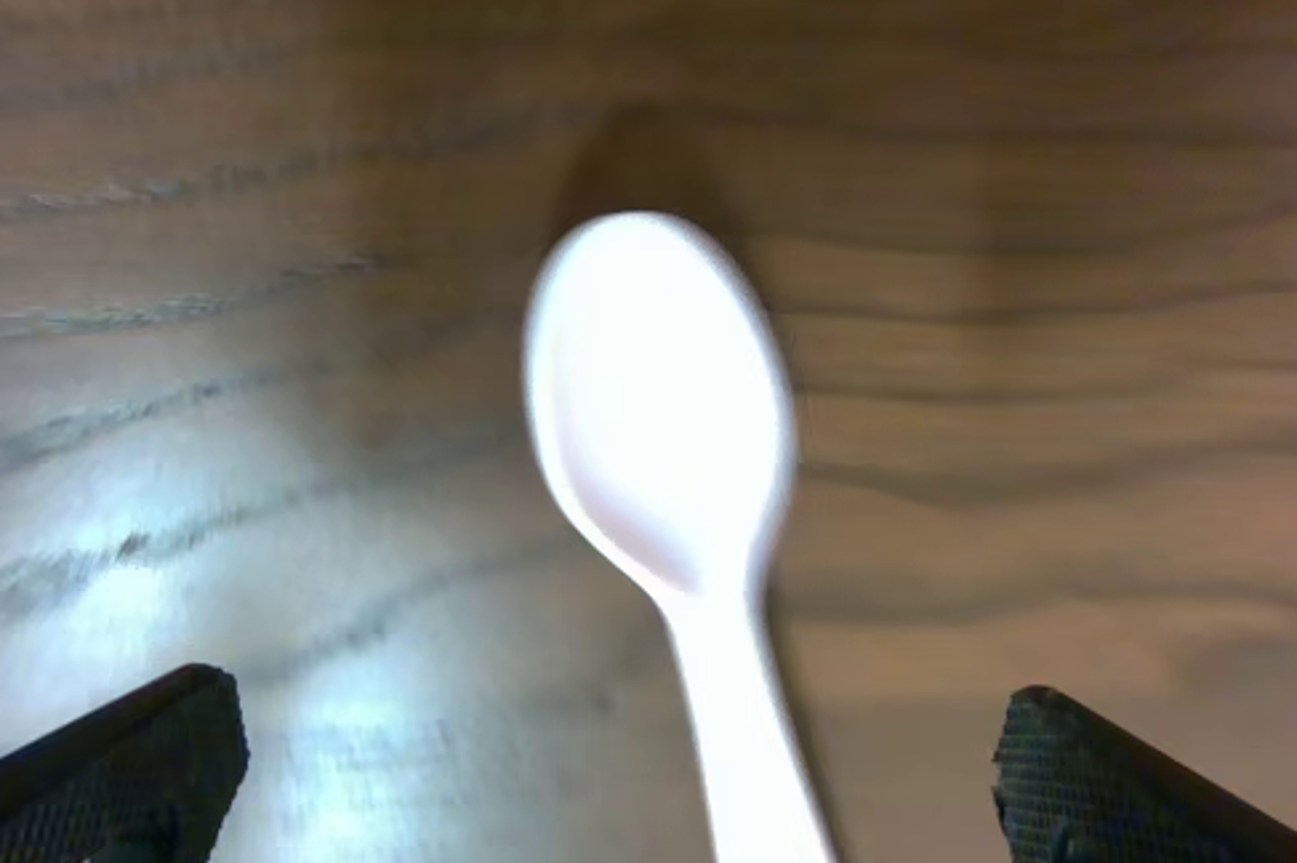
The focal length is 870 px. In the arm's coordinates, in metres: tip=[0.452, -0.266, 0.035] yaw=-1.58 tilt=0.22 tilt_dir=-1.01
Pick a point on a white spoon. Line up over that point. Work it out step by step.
White spoon: at (659, 400)
Where the gripper would land: (565, 580)
Gap right in the picture ≈ 0.013 m
Gap up in the picture ≈ 0.029 m
Picture right, in the arm's axes = (cos(yaw), sin(yaw)) = (cos(-1.58), sin(-1.58)) = (-0.009, -1.000)
Picture up, in the arm's axes = (-sin(yaw), cos(yaw)) = (1.000, -0.009)
Move = gap right × picture right + gap up × picture up = 0.013 × (-0.009, -1.000) + 0.029 × (1.000, -0.009) = (0.029, -0.013) m
New position = tip + move = (0.452, -0.266) + (0.029, -0.013) = (0.481, -0.279) m
Distance to move = √(0.029² + (-0.013)²) = 0.032 m
Lined up already (within 0.02 m)? 0.032 ≥ 0.02, so no
